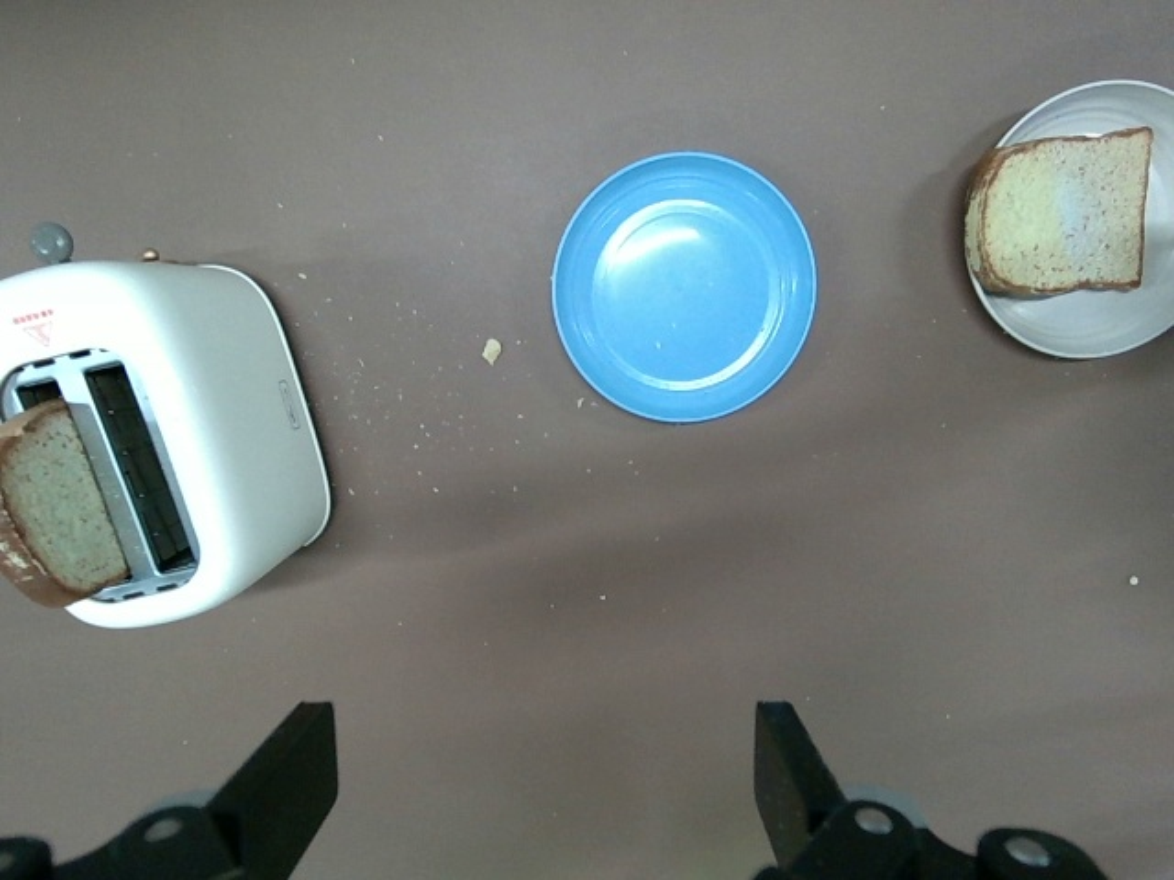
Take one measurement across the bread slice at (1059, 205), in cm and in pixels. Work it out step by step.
Physical size ≈ 10.9 cm
Edge pixels: (1059, 138), (1059, 292)
Size in pixels = 292 − 138 = 154 px
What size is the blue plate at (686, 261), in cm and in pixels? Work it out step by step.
Physical size ≈ 19.8 cm
Edge pixels: (589, 382), (779, 192)
Size in pixels = √((779 − 589)² + (382 − 192)²) = 269 px
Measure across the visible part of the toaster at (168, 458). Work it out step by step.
Physical size ≈ 21.3 cm
Edge pixels: (106, 262), (216, 606)
Size in pixels = √((216 − 106)² + (606 − 262)²) = 361 px
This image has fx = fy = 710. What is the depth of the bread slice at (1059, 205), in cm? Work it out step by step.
Distance from the camera = focal length × physical size / size in pixels = 710 × 10.9 / 154 = 50.3 cm
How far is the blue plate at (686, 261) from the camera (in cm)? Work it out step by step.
Distance from the camera = focal length × physical size / size in pixels = 710 × 19.8 / 269 = 52.3 cm
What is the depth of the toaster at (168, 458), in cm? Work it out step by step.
Distance from the camera = focal length × physical size / size in pixels = 710 × 21.3 / 361 = 41.9 cm
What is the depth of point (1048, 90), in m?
0.529
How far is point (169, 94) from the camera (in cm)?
52.8
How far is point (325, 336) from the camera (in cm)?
56.3
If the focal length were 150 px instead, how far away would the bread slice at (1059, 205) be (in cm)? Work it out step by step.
Distance from the camera = focal length × physical size / size in pixels = 150 × 10.9 / 154 = 10.6 cm
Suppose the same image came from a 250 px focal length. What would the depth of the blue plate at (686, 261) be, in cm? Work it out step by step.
Distance from the camera = focal length × physical size / size in pixels = 250 × 19.8 / 269 = 18.4 cm
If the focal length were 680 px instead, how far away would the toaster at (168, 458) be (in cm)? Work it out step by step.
Distance from the camera = focal length × physical size / size in pixels = 680 × 21.3 / 361 = 40.1 cm
